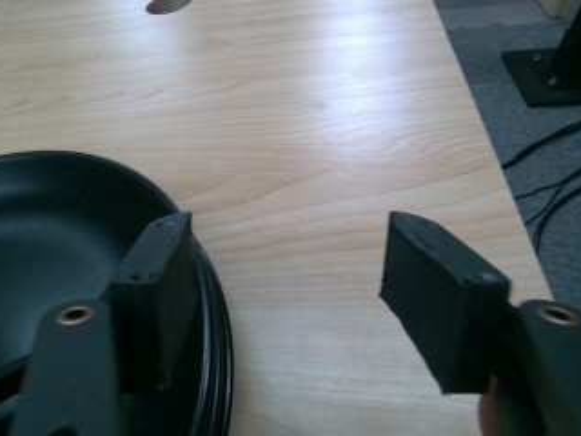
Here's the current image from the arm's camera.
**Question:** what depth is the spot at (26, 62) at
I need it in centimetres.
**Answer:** Roughly 35.1 centimetres from the viewpoint.

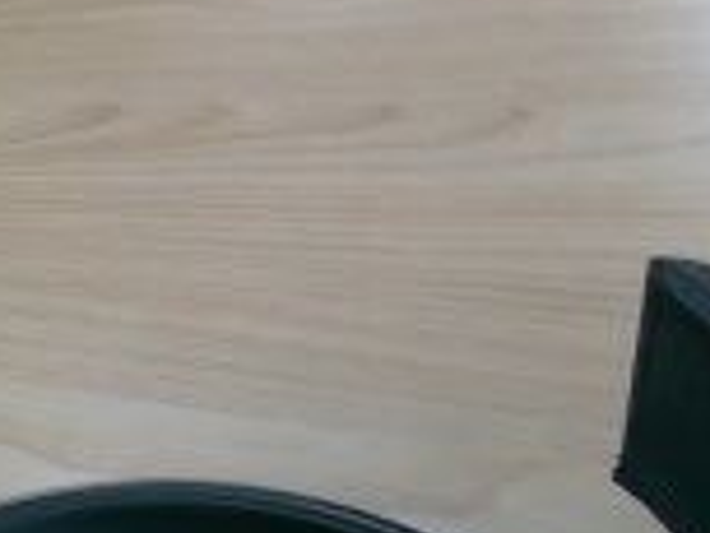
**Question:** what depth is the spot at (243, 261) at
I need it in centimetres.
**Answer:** Roughly 24.3 centimetres from the viewpoint.

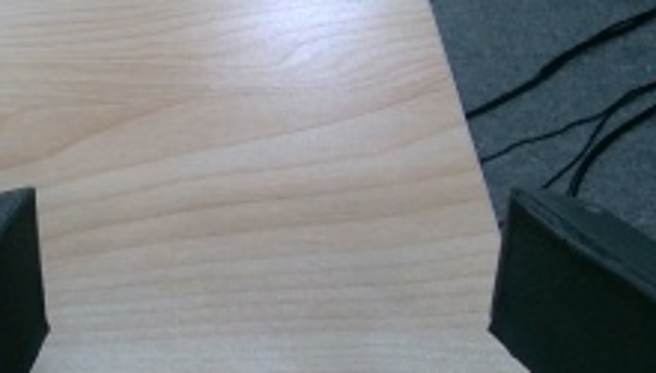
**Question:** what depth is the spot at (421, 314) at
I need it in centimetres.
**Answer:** Roughly 16.6 centimetres from the viewpoint.

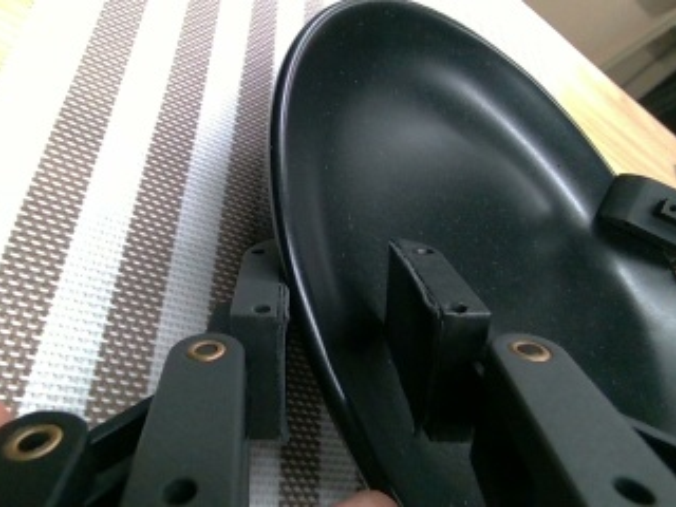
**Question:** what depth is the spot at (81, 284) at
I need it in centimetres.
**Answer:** Roughly 9.5 centimetres from the viewpoint.

